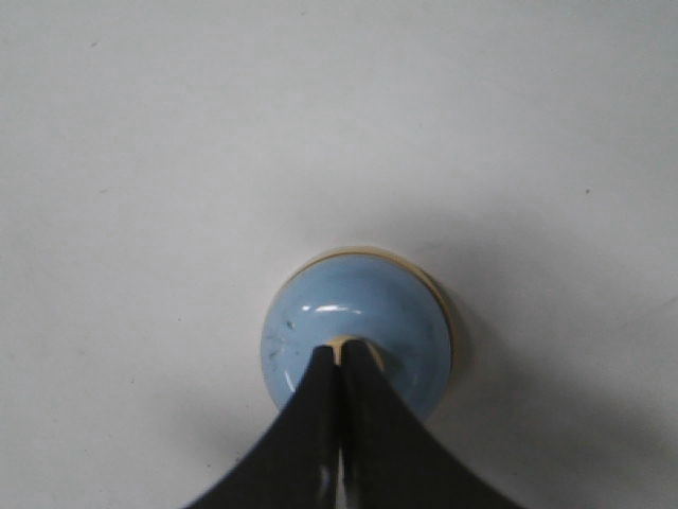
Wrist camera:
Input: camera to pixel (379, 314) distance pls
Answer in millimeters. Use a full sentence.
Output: The estimated depth of pixel (379, 314) from the camera is 147 mm.
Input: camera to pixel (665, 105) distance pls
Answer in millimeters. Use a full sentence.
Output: The estimated depth of pixel (665, 105) from the camera is 175 mm.
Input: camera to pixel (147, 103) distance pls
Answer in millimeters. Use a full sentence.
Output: The estimated depth of pixel (147, 103) from the camera is 190 mm.
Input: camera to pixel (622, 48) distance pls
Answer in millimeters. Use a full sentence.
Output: The estimated depth of pixel (622, 48) from the camera is 176 mm.
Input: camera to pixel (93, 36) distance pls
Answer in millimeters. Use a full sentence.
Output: The estimated depth of pixel (93, 36) from the camera is 191 mm.
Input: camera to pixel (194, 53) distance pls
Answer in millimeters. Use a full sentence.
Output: The estimated depth of pixel (194, 53) from the camera is 188 mm.
